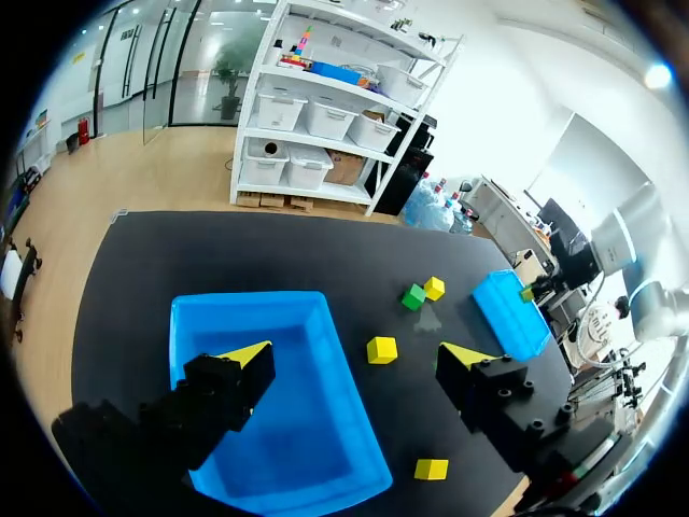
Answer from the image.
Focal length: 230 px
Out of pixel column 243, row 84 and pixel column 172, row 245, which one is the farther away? pixel column 243, row 84
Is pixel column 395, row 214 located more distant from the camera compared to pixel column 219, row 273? yep
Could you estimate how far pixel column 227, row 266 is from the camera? ~29.9 centimetres
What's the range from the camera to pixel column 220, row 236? ~32.5 centimetres
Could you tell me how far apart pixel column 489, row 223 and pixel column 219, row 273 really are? ~362.9 centimetres
